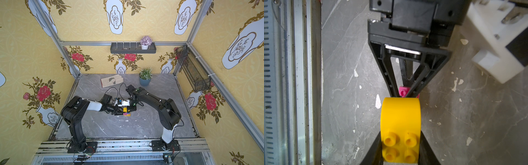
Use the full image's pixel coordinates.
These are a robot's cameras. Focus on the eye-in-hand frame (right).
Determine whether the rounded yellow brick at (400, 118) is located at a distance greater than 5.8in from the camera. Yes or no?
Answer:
no
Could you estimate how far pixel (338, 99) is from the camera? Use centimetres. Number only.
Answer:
19.7
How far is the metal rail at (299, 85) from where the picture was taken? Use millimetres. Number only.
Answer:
205
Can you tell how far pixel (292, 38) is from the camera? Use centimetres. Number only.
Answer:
20.3
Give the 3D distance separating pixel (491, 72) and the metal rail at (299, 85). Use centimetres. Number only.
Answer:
33.3
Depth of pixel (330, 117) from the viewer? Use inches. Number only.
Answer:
7.9
